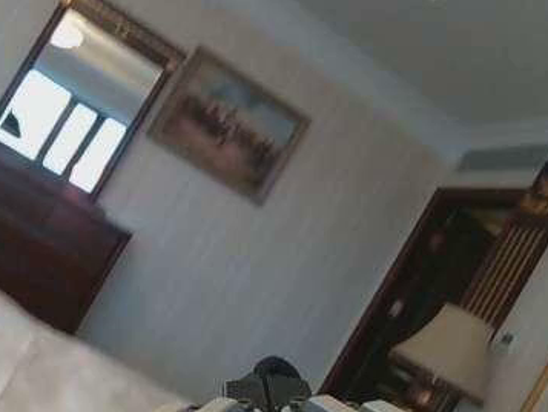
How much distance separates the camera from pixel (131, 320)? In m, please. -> 3.41
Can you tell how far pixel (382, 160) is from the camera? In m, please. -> 3.84
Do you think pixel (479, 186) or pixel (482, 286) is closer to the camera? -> pixel (482, 286)
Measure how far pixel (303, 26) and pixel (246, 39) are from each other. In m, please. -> 0.34
